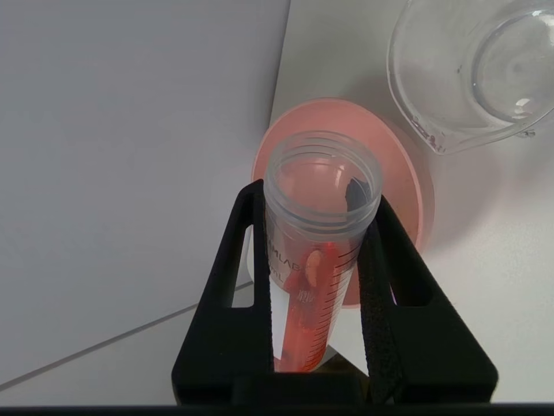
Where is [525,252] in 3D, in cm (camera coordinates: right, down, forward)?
(16.9, 3.0, 25.0)

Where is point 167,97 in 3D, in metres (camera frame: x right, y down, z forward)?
(-0.088, -0.088, 0.296)

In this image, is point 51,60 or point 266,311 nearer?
point 266,311

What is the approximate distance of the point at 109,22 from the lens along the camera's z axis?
0.245 metres

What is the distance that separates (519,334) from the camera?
0.262 metres

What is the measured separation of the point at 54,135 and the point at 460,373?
27.2cm

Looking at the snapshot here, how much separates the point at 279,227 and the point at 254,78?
277mm

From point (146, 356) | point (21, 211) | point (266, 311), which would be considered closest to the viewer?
point (266, 311)

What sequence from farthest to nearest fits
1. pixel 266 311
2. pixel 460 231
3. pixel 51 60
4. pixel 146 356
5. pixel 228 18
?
1. pixel 146 356
2. pixel 228 18
3. pixel 460 231
4. pixel 51 60
5. pixel 266 311

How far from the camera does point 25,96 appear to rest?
0.230m

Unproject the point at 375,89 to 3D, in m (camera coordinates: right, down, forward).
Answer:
(0.081, -0.097, 0.303)

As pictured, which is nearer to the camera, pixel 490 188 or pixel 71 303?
pixel 490 188

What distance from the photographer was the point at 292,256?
4.33 inches

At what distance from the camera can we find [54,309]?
0.304 meters

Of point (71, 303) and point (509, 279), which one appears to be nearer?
point (509, 279)

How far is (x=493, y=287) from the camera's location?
269 mm

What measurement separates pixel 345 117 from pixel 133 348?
12.38 inches

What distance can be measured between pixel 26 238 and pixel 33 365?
0.121 meters

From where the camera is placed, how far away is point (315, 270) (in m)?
0.112

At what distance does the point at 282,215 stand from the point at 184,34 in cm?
23.8

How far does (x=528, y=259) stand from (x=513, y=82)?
0.384 ft

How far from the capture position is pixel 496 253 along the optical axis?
0.864 ft

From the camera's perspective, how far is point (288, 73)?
0.361 meters
